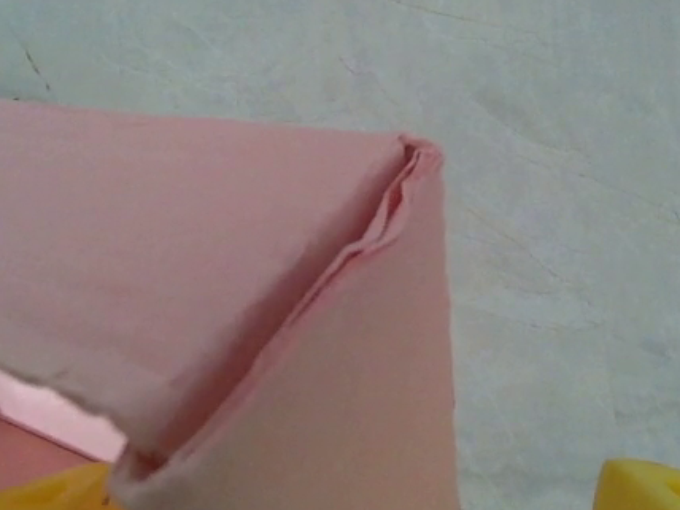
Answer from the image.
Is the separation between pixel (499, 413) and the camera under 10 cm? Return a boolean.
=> false
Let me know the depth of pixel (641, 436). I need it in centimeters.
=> around 25.2 cm
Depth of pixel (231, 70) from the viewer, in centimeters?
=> around 25.2 cm
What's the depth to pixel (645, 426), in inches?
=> around 10.0 in
